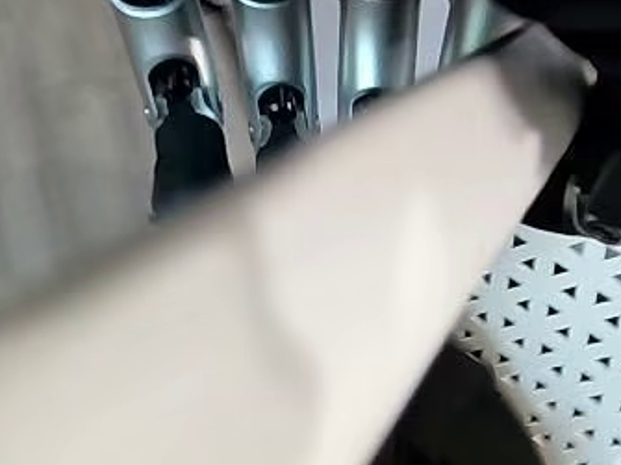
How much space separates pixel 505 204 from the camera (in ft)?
0.256

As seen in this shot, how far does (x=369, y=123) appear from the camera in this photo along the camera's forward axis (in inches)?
2.57

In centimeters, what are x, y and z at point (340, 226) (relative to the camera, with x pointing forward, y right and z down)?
(5.9, 0.3, -0.1)

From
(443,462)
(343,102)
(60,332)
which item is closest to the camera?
(60,332)

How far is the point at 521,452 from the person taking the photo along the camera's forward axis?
217mm

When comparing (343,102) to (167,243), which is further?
(343,102)

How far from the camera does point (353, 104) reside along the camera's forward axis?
110mm

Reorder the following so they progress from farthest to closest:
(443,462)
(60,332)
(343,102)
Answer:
(443,462)
(343,102)
(60,332)

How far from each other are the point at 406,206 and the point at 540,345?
0.565 ft

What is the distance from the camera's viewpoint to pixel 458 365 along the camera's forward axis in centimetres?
21.6

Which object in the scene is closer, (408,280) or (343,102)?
(408,280)

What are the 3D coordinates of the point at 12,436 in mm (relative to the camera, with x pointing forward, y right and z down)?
(40, -20, 14)

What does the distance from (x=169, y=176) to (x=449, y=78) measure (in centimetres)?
5.0

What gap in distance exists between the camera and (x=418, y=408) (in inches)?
7.64

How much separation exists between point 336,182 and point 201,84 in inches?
2.39

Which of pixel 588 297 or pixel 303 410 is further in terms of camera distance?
pixel 588 297

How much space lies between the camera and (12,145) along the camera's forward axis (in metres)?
0.911

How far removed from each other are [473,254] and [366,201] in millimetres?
20

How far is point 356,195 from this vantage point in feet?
0.199

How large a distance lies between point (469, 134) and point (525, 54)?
0.022 m

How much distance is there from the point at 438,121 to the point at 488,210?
0.047 ft

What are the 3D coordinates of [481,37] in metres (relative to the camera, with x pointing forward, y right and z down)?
(0.091, 0.027, -0.031)

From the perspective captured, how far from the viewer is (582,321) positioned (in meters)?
0.203
